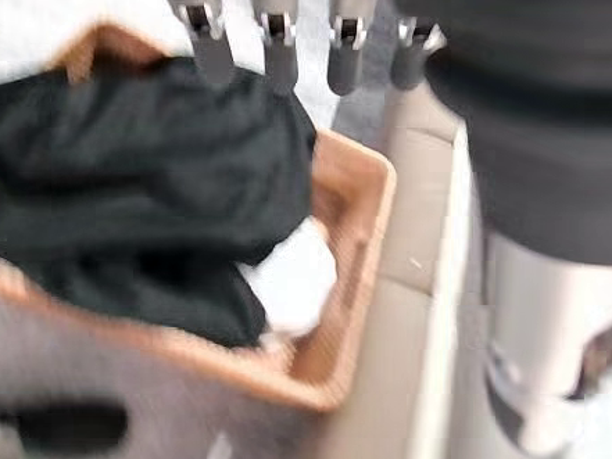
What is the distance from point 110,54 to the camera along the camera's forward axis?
0.49 m

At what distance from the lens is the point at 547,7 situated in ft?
0.20

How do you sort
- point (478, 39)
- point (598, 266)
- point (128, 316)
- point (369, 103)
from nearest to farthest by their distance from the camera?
point (478, 39)
point (598, 266)
point (128, 316)
point (369, 103)

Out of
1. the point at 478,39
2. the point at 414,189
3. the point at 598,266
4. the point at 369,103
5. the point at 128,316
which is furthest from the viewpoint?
the point at 369,103

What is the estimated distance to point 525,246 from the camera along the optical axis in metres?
0.11

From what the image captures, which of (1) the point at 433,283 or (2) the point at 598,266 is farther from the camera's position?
(1) the point at 433,283

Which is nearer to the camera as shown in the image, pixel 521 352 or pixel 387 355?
pixel 521 352

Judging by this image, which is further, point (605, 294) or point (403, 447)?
point (403, 447)

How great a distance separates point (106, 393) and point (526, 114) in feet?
1.98

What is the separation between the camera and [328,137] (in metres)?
0.52

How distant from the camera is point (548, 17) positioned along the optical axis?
0.198ft

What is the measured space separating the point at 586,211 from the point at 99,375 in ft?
1.96

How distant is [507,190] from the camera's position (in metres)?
0.10

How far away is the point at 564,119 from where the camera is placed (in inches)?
2.80

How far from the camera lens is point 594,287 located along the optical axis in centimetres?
10.5

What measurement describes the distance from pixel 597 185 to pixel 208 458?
0.61 m

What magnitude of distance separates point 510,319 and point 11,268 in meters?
0.43

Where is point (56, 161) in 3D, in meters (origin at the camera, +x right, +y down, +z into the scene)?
(-0.233, -0.064, 0.418)

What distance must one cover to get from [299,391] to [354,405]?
6.1 centimetres

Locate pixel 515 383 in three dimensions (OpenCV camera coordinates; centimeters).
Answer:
(7.1, 5.2, 14.5)

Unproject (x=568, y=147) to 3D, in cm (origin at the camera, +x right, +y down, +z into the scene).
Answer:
(4.6, -1.4, 7.4)

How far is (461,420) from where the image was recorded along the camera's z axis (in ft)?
1.41

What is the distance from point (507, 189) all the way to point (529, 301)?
4.1 centimetres
